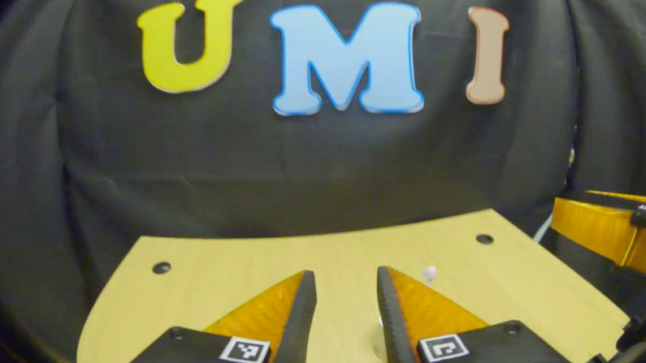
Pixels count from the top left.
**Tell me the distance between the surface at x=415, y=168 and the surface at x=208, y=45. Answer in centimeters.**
69.6

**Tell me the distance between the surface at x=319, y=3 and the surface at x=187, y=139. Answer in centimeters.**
54.1

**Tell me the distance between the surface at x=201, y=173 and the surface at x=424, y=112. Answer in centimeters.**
64.6

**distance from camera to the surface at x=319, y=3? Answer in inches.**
20.8

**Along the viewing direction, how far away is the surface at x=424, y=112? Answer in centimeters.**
65.0

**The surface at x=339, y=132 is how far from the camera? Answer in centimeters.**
65.9

